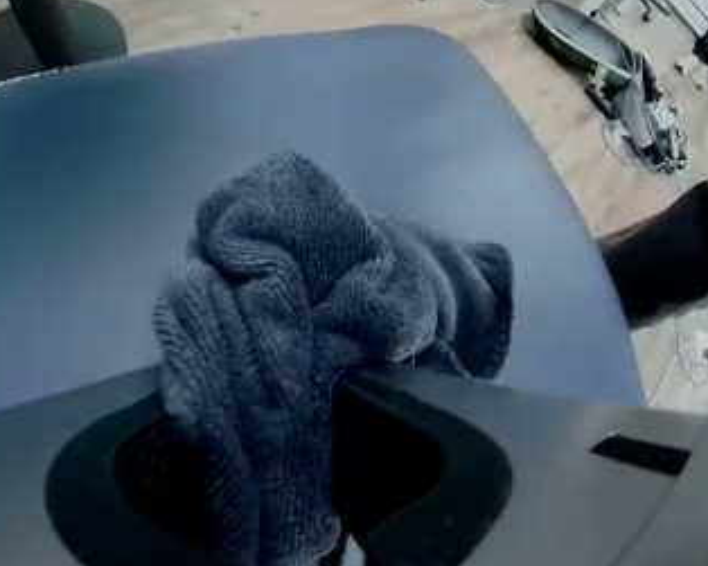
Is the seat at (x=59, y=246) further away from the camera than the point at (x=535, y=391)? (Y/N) N
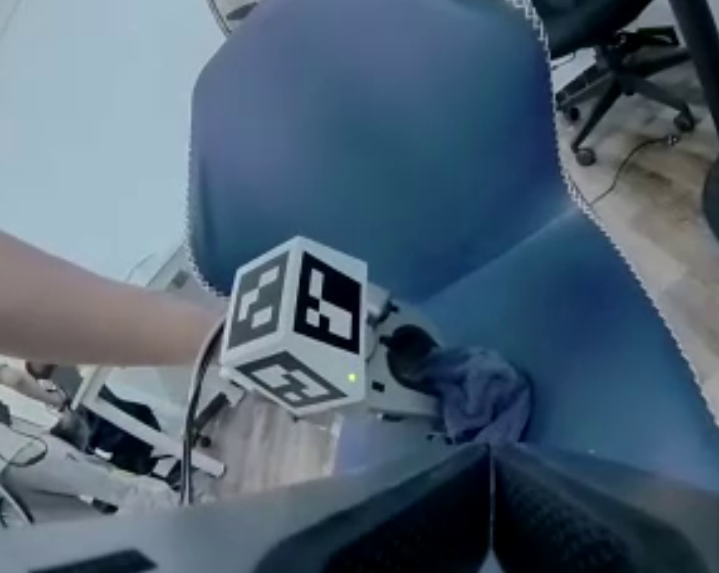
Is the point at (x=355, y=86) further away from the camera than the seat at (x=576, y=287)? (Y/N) Y
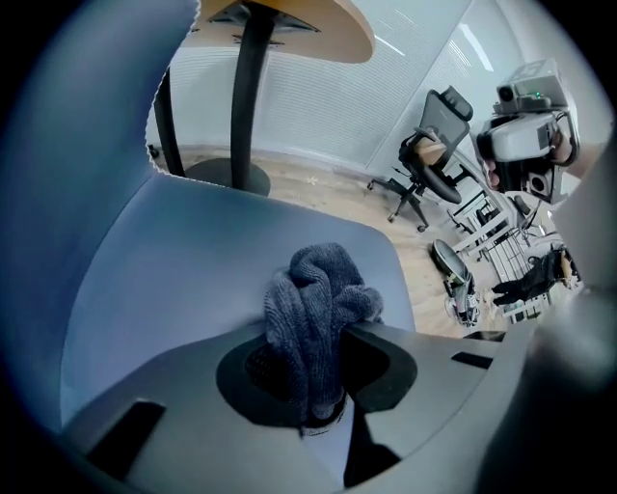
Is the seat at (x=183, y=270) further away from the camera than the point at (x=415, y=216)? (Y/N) N
